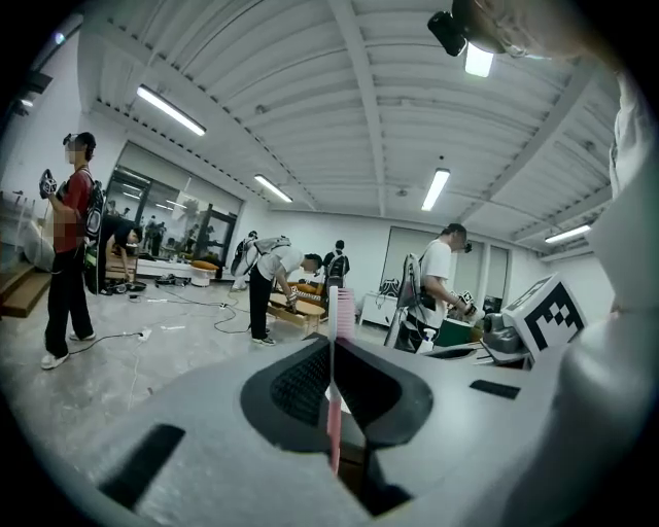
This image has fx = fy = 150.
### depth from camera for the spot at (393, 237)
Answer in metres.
About 3.86 metres

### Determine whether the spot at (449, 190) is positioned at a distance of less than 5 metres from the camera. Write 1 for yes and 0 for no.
1

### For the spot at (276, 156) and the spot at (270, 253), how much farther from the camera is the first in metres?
About 0.86 metres

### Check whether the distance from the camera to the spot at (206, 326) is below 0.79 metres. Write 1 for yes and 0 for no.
0

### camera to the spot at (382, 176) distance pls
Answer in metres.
About 2.26 metres

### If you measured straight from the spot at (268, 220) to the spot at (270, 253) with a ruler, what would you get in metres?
About 3.90 metres

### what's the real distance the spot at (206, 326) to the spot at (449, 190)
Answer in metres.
About 4.28 metres

